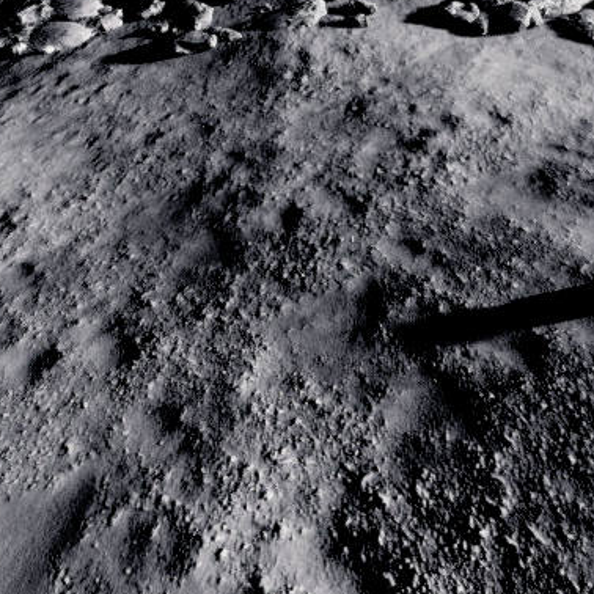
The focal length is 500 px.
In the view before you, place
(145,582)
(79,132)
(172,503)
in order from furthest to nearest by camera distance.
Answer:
1. (79,132)
2. (172,503)
3. (145,582)

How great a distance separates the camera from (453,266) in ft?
22.6

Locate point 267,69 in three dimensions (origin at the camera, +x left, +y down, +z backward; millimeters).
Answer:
(647, -5048, -12054)

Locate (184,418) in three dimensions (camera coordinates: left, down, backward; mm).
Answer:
(1198, 1318, -5270)

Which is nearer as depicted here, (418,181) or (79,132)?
(418,181)

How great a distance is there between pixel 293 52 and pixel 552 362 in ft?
32.4

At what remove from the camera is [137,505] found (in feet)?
14.7

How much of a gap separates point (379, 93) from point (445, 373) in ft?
25.1

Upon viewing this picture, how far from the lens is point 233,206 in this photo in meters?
8.52

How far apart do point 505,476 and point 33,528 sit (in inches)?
172

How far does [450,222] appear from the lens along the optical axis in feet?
25.1

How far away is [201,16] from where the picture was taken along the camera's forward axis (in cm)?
1430

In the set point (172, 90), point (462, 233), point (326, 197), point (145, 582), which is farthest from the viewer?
point (172, 90)

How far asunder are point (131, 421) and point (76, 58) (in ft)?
38.3

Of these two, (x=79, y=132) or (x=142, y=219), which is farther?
(x=79, y=132)

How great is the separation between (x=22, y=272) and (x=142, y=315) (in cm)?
243

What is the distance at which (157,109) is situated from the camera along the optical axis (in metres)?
11.4

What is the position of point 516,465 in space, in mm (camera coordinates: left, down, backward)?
(-2079, 1611, -4583)

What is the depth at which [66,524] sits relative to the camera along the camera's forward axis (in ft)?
14.5

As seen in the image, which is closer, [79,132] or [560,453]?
[560,453]

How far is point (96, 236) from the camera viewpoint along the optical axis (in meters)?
8.41

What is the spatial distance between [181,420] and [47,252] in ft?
14.6

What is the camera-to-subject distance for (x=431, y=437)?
4.90 m
